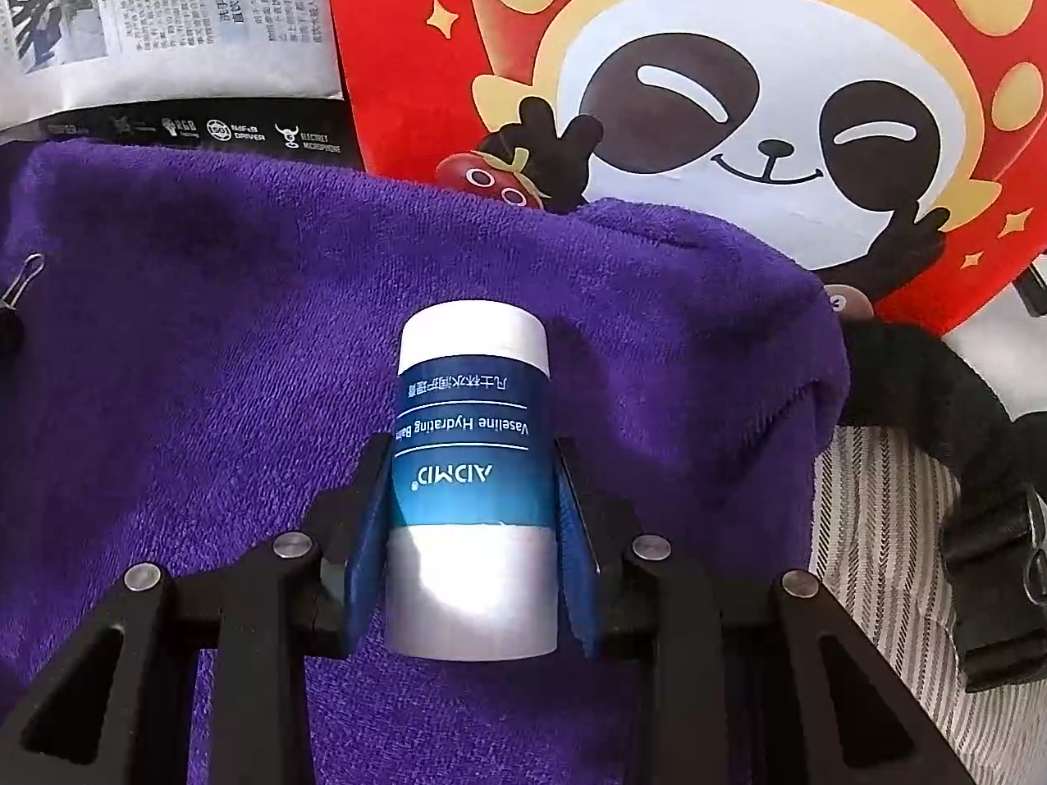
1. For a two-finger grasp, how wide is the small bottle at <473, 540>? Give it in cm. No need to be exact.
3 centimeters
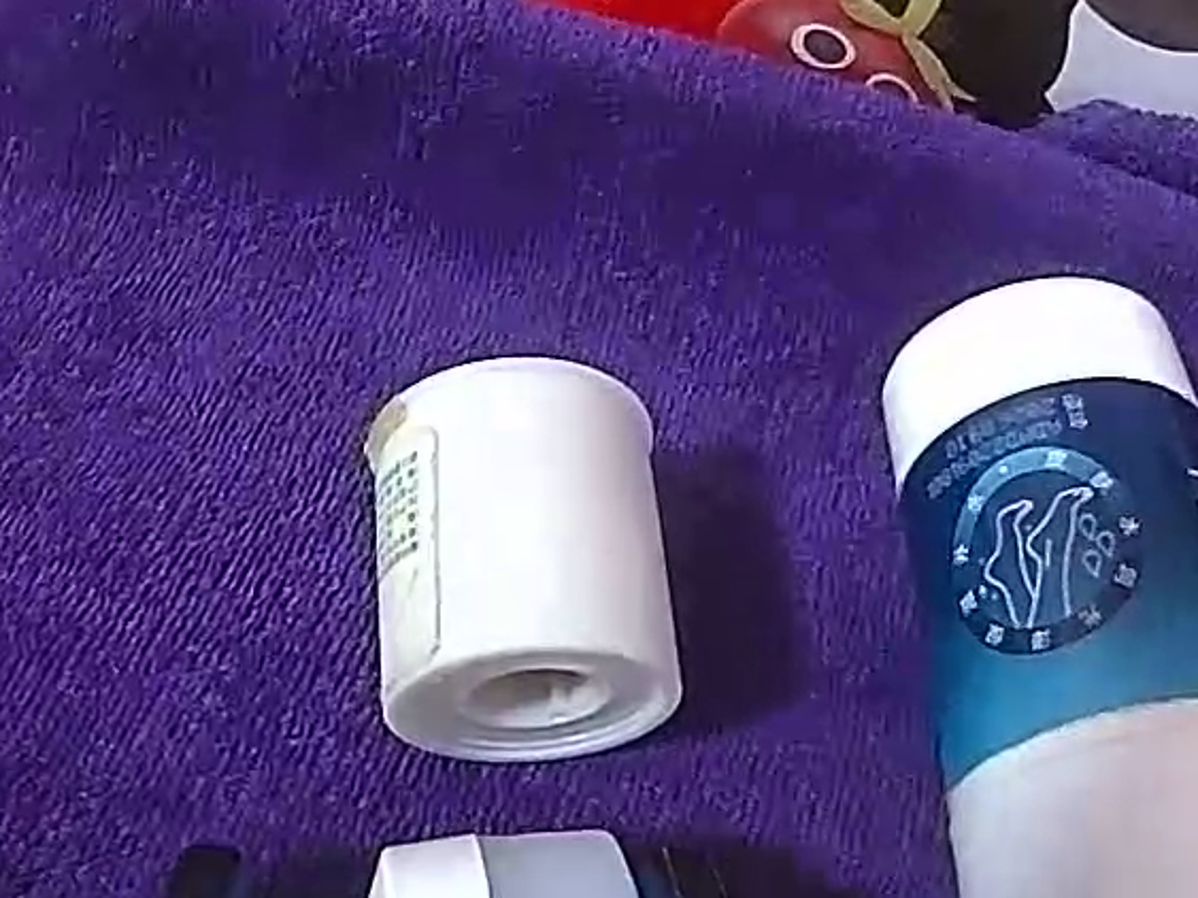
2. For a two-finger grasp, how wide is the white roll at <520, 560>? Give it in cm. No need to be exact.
3 centimeters
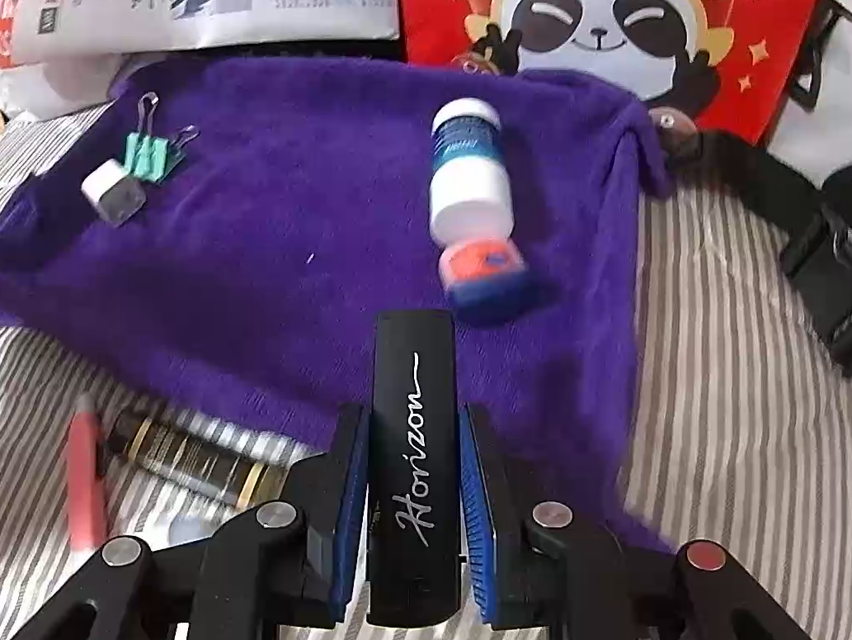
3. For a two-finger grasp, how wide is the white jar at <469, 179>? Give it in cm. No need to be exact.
3 centimeters
